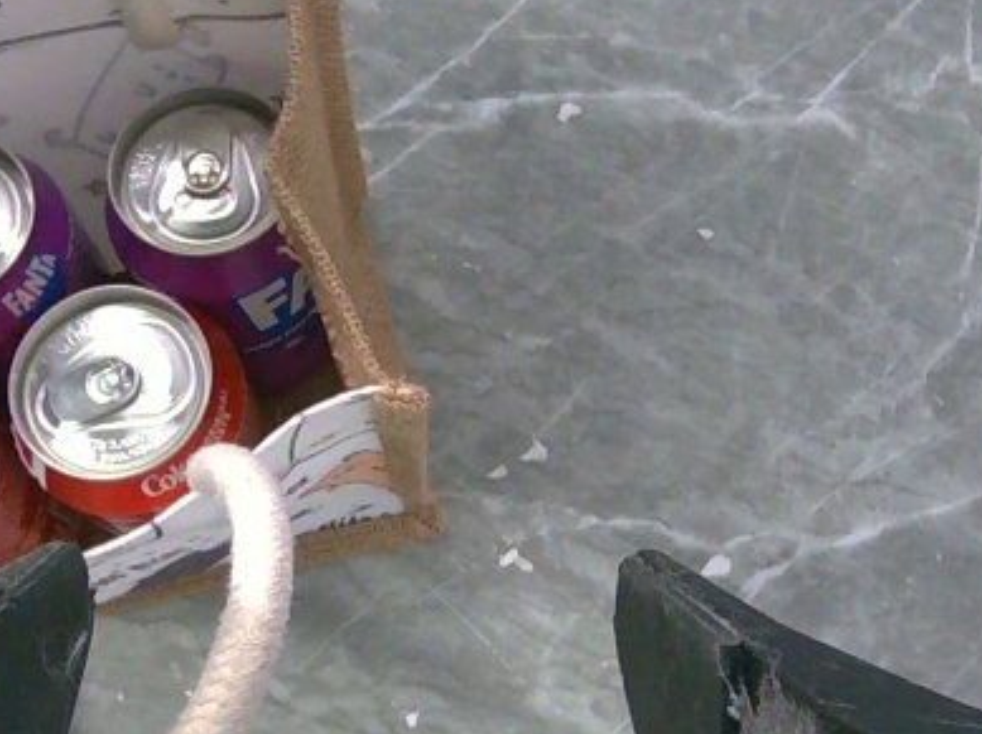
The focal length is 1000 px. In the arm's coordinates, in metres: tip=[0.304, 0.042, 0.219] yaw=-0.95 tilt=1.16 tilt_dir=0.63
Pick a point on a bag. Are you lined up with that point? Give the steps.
Bag: pixel (21, 51)
Going straight down, the gripper lands at: (396, 655)
Error right in the image: about -0.099 m
Error up in the image: about 0.151 m
Image right, in the arm's axes = (cos(yaw), sin(yaw)) = (cos(-0.95), sin(-0.95)) = (0.582, -0.813)
Image up, in the arm's axes = (-sin(yaw), cos(yaw)) = (0.813, 0.582)
Move = error right * image right + error up * image up = -0.099 * (0.582, -0.813) + 0.151 * (0.813, 0.582) = (0.065, 0.168) m
Target = tip + move = (0.304, 0.042) + (0.065, 0.168) = (0.369, 0.210) m
Length of the move = sqrt(0.065^2 + 0.168^2) = 0.180 m
Lined up (within 0.02 m)? 0.180 >= 0.02, so no
